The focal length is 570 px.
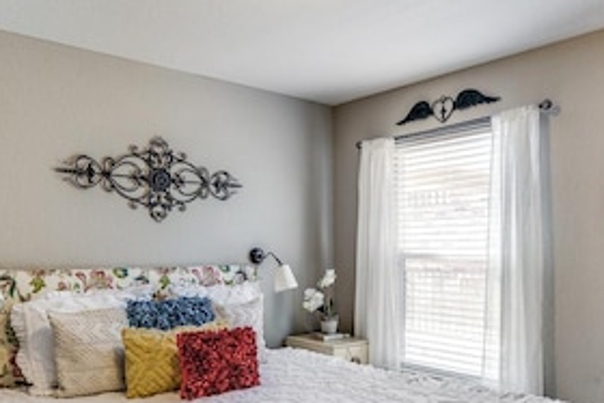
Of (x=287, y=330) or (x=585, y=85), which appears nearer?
(x=585, y=85)

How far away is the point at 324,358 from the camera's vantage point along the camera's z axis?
3035mm

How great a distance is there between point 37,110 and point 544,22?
2515 millimetres

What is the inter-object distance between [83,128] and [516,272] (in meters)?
2.43

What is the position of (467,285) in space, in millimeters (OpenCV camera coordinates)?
(970, 513, 3378)

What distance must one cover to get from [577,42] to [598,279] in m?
1.20

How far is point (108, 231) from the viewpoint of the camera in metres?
3.08

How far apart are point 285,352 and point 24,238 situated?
1.50m

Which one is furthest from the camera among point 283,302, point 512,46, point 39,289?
point 283,302

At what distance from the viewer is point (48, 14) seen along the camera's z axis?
2.65m

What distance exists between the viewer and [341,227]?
4223mm

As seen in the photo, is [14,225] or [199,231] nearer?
[14,225]

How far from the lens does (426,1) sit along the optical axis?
260 cm

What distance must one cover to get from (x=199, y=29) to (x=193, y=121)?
0.75 meters

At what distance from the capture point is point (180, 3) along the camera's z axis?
2572 mm

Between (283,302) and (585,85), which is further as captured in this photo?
(283,302)

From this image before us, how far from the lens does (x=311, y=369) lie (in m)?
2.78

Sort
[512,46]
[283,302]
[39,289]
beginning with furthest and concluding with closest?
1. [283,302]
2. [512,46]
3. [39,289]

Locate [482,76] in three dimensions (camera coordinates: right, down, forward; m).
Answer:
(1.03, -0.70, 3.42)

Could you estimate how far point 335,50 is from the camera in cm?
318

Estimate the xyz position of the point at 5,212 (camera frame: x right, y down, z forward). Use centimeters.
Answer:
(-145, 6, 274)

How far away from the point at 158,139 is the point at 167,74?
0.40 meters

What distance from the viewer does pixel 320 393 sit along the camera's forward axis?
2.37 metres
